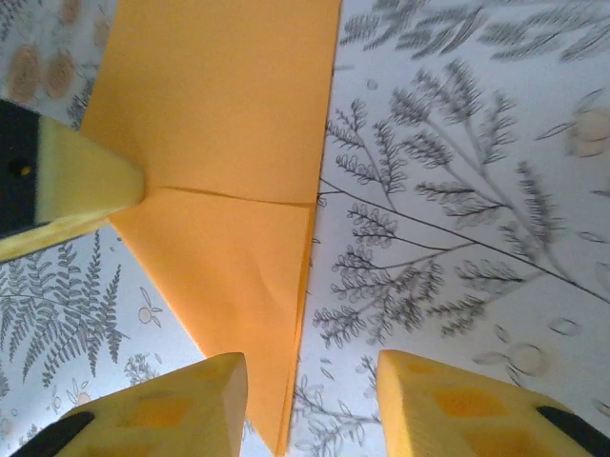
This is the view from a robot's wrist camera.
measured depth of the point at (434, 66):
0.125 m
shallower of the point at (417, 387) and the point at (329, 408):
the point at (417, 387)
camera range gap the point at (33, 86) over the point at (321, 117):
0.094 m
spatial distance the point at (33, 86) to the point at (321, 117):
0.209 m
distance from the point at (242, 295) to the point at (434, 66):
0.109 m
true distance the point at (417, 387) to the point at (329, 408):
0.075 m
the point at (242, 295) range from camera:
0.148 m
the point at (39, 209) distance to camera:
0.115 m
